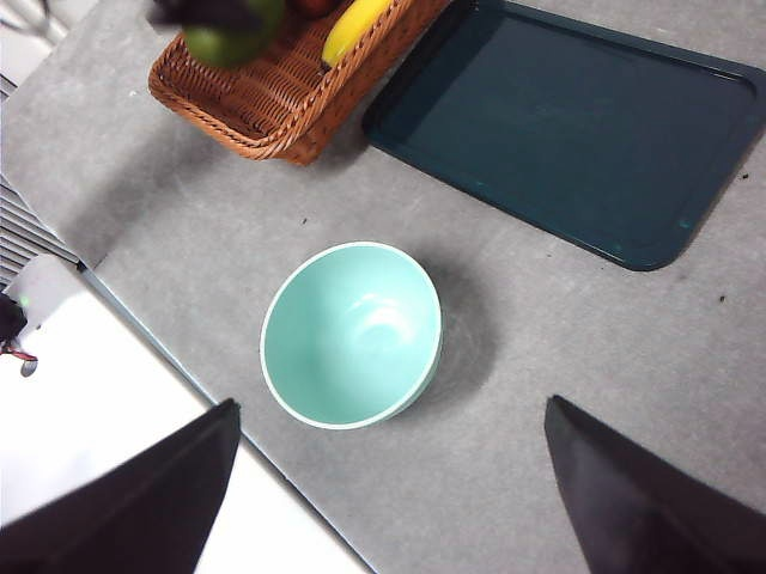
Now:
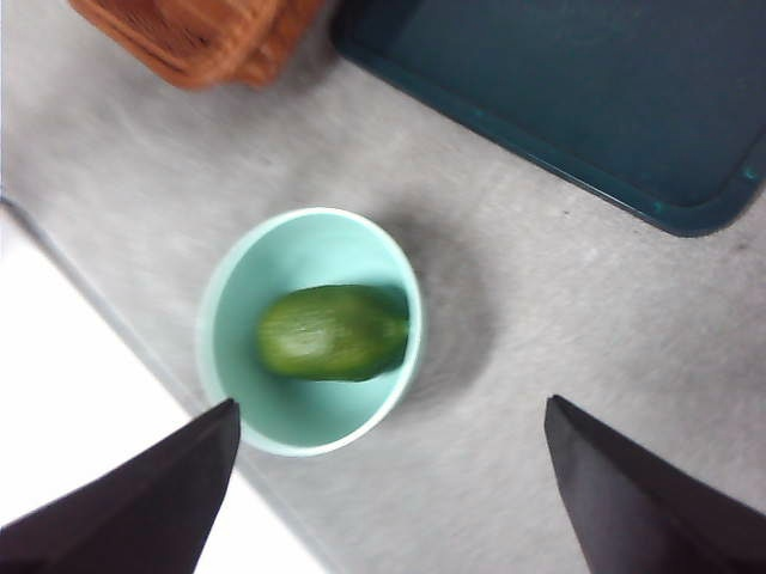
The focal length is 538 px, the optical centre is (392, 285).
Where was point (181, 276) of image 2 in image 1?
[226, 312]
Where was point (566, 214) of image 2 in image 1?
[549, 256]
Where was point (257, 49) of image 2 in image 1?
[306, 132]
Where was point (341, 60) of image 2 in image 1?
[369, 146]
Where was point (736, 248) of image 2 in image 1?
[678, 278]
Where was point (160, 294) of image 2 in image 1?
[207, 327]
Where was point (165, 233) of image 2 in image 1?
[214, 277]
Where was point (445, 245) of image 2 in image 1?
[454, 281]
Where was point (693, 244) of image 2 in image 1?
[646, 276]
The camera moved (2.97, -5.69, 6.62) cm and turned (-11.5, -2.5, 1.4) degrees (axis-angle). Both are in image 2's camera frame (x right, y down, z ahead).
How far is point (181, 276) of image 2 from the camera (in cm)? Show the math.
Match in image 1: (226, 312)
Lens distortion: small
With the camera's turn undone = (226, 312) rotated by (11.5, 2.5, -1.4) degrees = (249, 207)
Parallax in y = 207 − 276 = -69 px
Pixels from centre = 207 − 285 = -78 px
Depth = (focal length × move down − pixels from centre × move ahead) ÷ parallax = (538 × (-5.69) − (-78) × 6.62) ÷ (-69) = (-3061.22 − (-516.36)) ÷ (-69) = -2544.86 ÷ (-69) = 36.9 cm
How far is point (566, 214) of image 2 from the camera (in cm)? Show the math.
Match in image 1: (549, 256)
Lens distortion: small
With the camera's turn undone = (549, 256) rotated by (11.5, 2.5, -1.4) degrees = (578, 139)
Parallax in y = 139 − 214 = -75 px
Pixels from centre = 139 − 285 = -146 px
Depth = (focal length × move down − pixels from centre × move ahead) ÷ parallax = (538 × (-5.69) − (-146) × 6.62) ÷ (-75) = (-3061.22 − (-966.52)) ÷ (-75) = -2094.7 ÷ (-75) = 27.9 cm
